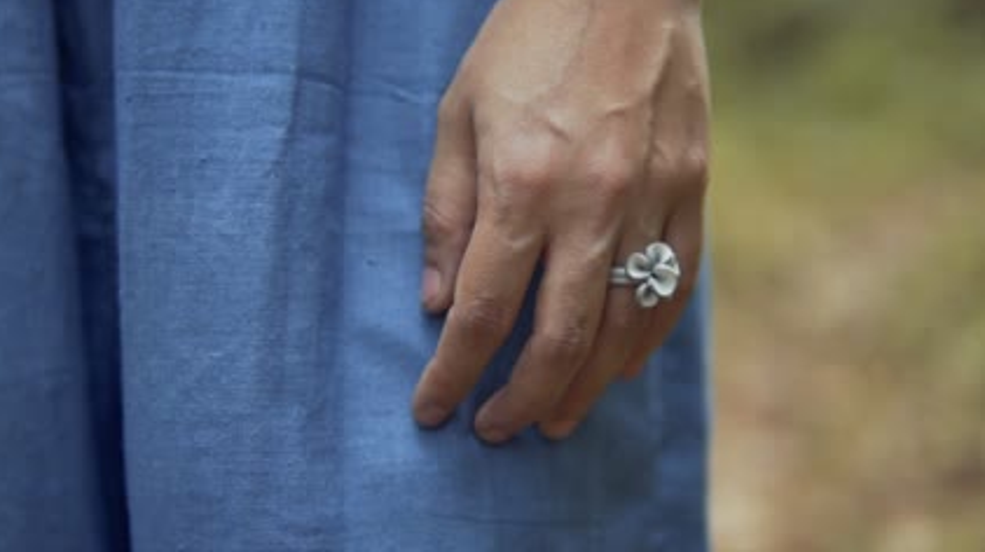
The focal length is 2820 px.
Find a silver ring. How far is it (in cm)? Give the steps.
Location: (649, 274)
Edges: (611, 284), (677, 263)
Size in pixels = sqrt((677 - 611)^2 + (284 - 263)^2) = 69 px
Actual size ≈ 2.2 cm
Depth = focal length * actual size / size in pixels = 2820 * 2.2 / 69 = 89.9 cm
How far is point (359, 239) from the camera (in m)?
0.908
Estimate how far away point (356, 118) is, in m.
0.914
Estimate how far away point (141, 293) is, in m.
0.883
